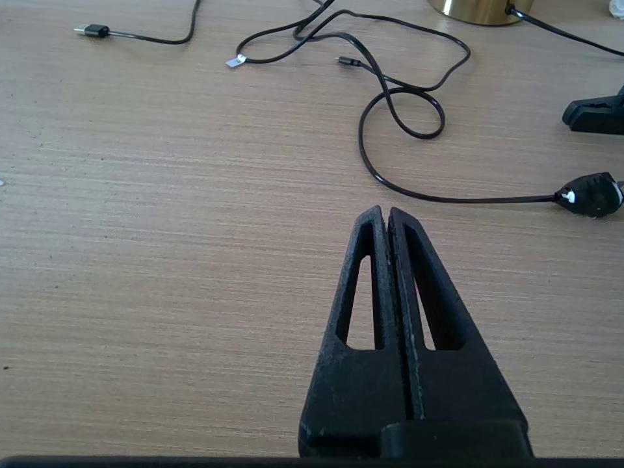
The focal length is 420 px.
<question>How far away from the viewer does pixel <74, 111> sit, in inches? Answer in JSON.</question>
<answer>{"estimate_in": 14.1}</answer>
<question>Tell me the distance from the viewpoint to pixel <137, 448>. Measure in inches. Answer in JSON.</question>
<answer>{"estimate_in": 8.3}</answer>
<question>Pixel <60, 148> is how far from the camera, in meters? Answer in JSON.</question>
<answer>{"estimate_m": 0.334}</answer>
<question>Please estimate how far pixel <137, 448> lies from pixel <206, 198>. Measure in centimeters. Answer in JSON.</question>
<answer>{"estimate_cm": 15.7}</answer>
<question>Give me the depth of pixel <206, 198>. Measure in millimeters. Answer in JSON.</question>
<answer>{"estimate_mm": 301}</answer>
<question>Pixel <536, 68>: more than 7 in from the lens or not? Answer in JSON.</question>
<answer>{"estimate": true}</answer>
